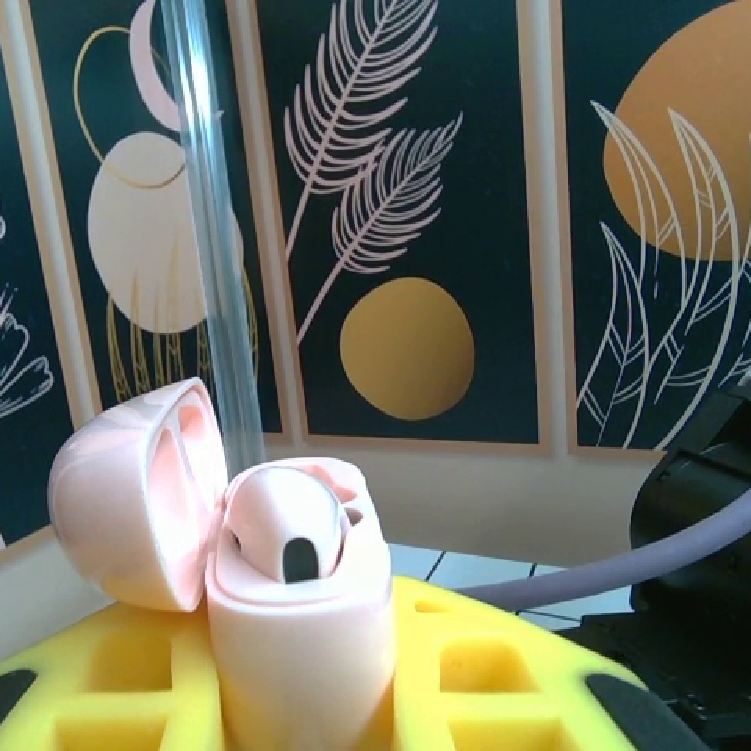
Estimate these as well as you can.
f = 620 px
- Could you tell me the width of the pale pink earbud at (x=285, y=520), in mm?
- about 14 mm
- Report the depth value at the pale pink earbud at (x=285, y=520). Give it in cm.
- about 6.7 cm
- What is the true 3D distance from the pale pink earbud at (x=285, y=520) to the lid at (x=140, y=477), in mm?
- about 16 mm
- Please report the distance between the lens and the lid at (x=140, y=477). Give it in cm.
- about 6.7 cm
